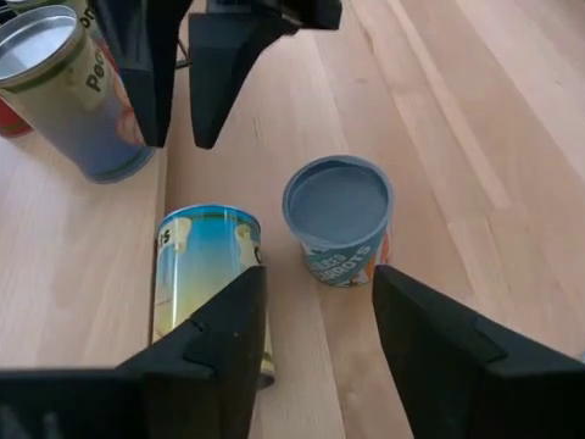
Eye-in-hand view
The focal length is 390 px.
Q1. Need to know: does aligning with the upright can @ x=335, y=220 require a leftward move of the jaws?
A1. No

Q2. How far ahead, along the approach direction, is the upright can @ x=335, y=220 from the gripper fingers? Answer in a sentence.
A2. The forward distance from the fingertips along the gripper's pointing direction to the upright can @ x=335, y=220 is 12.0 centimeters.

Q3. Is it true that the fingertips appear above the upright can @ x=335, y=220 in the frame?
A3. No.

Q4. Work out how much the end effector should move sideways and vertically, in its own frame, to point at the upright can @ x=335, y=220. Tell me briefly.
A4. Go 1.5 centimeters to the right and 2.6 centimeters down.

